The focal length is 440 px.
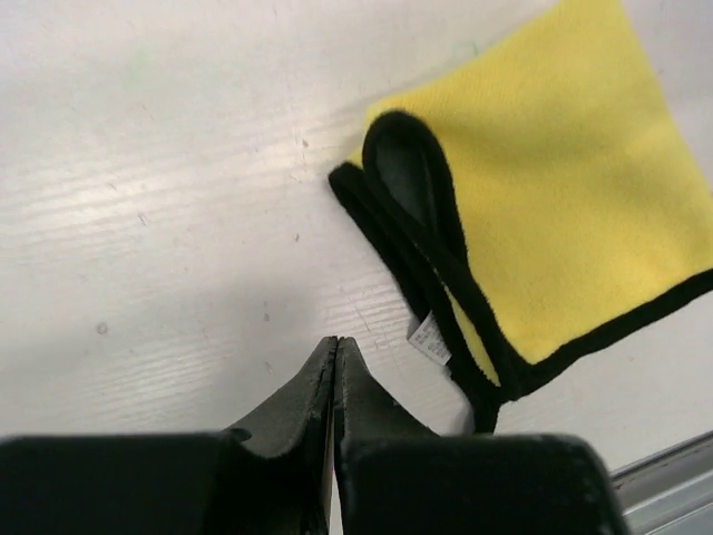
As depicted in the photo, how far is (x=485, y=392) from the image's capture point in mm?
206

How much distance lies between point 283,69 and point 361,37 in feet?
0.12

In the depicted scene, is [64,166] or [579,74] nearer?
[64,166]

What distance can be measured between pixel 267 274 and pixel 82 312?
0.246 ft

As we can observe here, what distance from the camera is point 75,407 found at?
0.577ft

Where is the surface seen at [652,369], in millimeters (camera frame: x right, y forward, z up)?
(158, 236, -54)

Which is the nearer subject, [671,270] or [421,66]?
[421,66]

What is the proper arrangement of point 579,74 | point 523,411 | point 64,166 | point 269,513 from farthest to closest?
point 523,411 > point 579,74 > point 64,166 > point 269,513

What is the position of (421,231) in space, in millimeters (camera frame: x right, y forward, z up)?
(24, 184, 17)

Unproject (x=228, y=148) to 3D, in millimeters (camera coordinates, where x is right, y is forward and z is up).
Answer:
(-57, 181, 51)

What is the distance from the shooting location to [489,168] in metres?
0.20

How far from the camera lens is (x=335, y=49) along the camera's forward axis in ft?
0.62

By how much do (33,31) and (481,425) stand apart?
25.2 cm

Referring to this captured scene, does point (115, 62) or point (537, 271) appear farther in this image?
point (537, 271)

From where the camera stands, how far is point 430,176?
0.19 meters

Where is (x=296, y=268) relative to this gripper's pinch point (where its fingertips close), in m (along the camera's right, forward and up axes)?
(-0.021, 0.043, 0.026)

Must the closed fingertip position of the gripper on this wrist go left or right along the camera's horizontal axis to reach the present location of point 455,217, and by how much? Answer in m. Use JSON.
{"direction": "right", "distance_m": 0.048}

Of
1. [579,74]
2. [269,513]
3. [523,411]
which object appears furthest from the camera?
[523,411]

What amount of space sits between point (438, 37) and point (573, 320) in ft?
0.49

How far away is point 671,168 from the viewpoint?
0.697ft

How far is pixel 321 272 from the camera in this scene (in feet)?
0.63

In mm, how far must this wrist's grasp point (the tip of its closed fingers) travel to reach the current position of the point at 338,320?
48

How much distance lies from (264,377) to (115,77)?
0.449ft

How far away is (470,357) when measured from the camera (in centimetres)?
20.1

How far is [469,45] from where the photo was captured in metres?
0.20

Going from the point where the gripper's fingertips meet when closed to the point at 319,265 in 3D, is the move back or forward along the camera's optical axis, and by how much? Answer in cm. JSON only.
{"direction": "forward", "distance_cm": 4.5}

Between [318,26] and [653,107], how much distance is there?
0.541 ft
